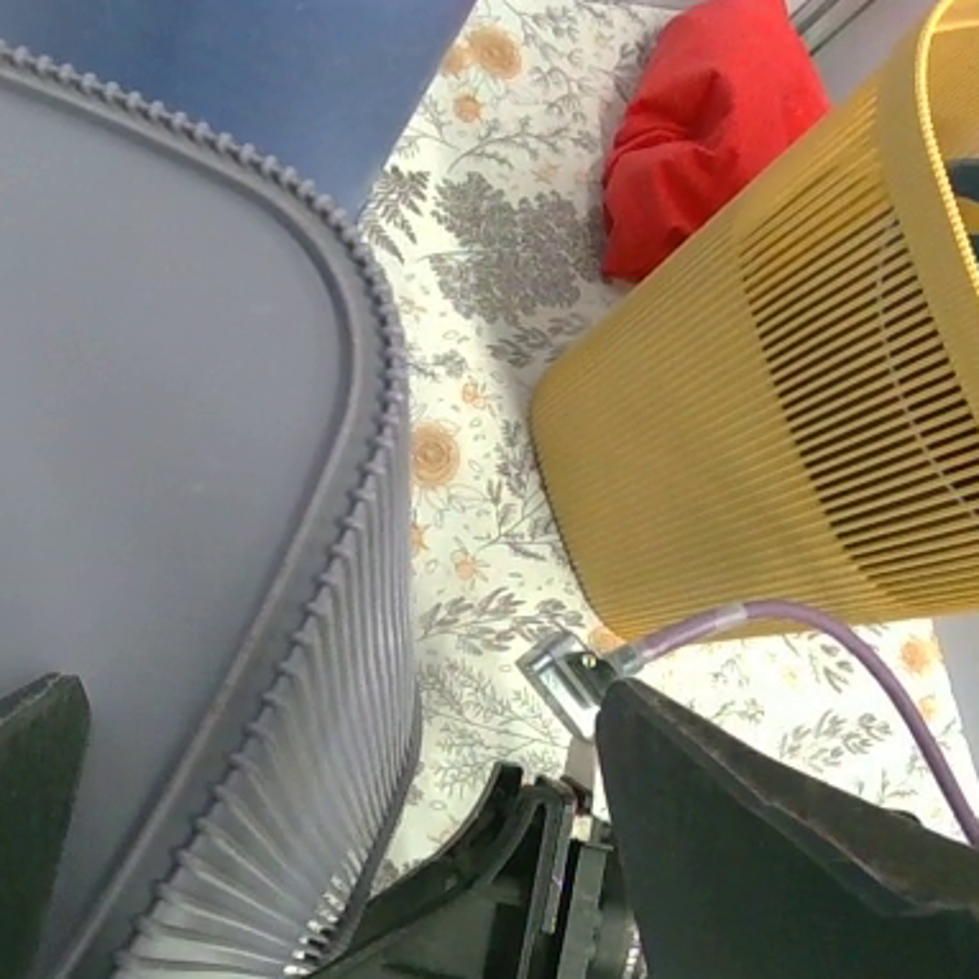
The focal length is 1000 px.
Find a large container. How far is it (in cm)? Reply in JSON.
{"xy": [883, 397], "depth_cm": 38.1}
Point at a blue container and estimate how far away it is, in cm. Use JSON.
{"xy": [302, 52], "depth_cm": 35.6}
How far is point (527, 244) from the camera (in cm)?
65.4
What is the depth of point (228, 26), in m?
0.34
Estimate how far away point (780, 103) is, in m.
0.64
